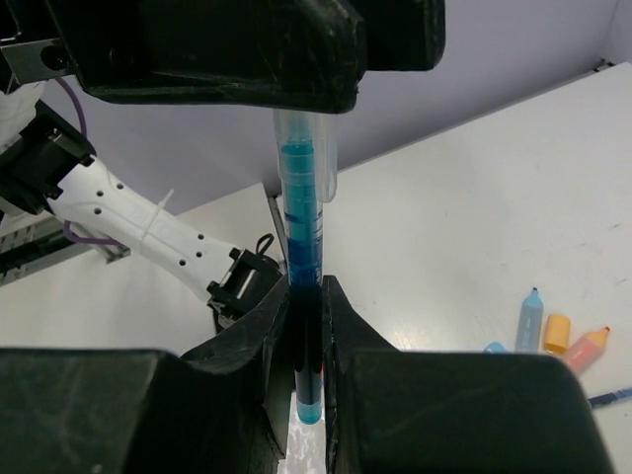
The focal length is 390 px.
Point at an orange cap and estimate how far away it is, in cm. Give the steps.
Position in the image: (558, 325)
Opposite edges: (545, 332), (568, 335)
Size in pixels = sqrt((568 - 545)^2 + (335 - 332)^2) = 23 px
Actual size: about 2.5 cm
Distance = focal length * actual size / size in pixels = 390 * 2.5 / 23 = 42.4 cm
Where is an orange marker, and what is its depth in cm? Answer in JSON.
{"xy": [589, 346], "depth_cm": 42.7}
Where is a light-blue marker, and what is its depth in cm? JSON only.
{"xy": [529, 325], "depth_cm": 45.5}
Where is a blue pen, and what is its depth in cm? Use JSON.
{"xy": [308, 170], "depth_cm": 9.2}
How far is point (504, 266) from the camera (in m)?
0.52
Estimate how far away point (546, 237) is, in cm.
53.2
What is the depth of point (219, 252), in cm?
43.4
